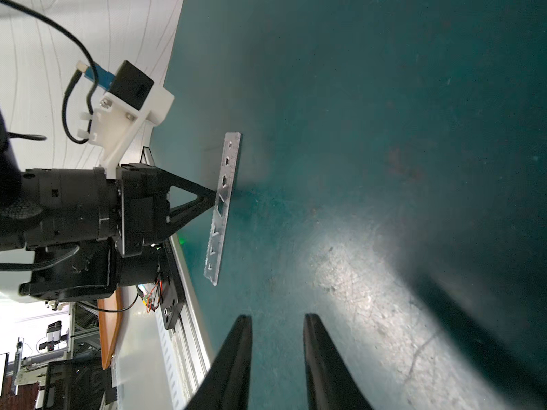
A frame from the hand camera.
Query: In three-dimensional space, how far apart are point [343, 92] and point [26, 229] in centimetres? No need to be exact.
Result: ~23 cm
Query: the depth at point [539, 304] in centimetres? No need to be exact.
Result: ~9 cm
Query: What distance is point [26, 229] from the camera at in centimetres? No need to be exact.
Result: ~15 cm
Query: I'd like the distance from the camera to point [309, 285]. I need it in centimetres. No need to be exact.
Result: ~16 cm
Query: Give the range difference of point [149, 78] relative to point [343, 259]. I need it in centimetres. No need to be exact.
Result: ~5 cm
Query: What's the distance to point [335, 151] from the camera position in centimetres? No need to be exact.
Result: ~16 cm
Query: Looking at this photo, what's the depth of point [343, 92] in centimetres? No need to be exact.
Result: ~16 cm
Query: Taking depth into account, what's the distance between point [335, 151] and point [309, 285] in centimetres? No need to be exact.
Result: ~9 cm
